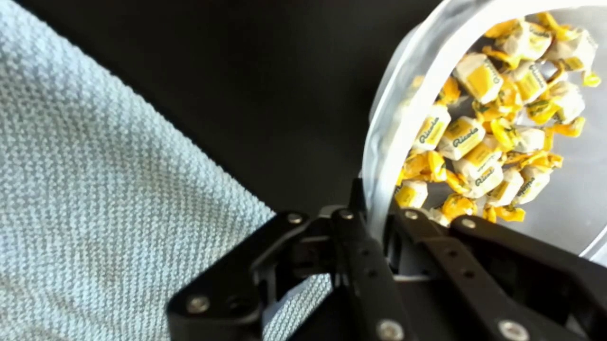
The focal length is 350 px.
Find the distance between the spot at pixel (86, 87) and the camera.
=> 14.6 cm
Using depth, how far is the spot at pixel (272, 249) from the candy at (462, 137)?
=> 12.1 cm
How much distance separates the camera from the candy at (462, 137)?
=> 17.7 cm
I'd like the distance from the camera to the spot at pixel (272, 249).
=> 10.7 cm
Please determine how far apart the spot at pixel (386, 293) and the spot at pixel (493, 303) are.
=> 2.3 cm
Could you estimate how far the spot at pixel (295, 235) is from the camera?
=> 11.5 cm
